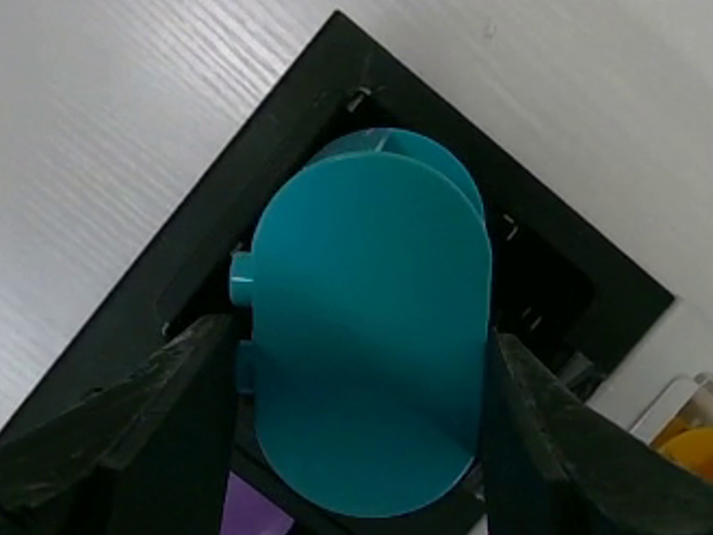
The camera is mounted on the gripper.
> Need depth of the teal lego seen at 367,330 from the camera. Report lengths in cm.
14.5 cm
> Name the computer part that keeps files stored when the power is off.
Storage drive, such as an SSD
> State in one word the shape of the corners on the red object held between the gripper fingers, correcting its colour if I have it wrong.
Teal
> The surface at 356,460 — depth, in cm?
15.1 cm
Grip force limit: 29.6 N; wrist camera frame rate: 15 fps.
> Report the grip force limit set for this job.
The grip force limit is 29.6 N.
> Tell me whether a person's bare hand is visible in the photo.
No, none visible
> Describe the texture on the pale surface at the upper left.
Fine, wood-like streaks
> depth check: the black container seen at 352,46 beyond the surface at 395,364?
yes
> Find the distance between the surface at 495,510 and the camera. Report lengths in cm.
12.0 cm
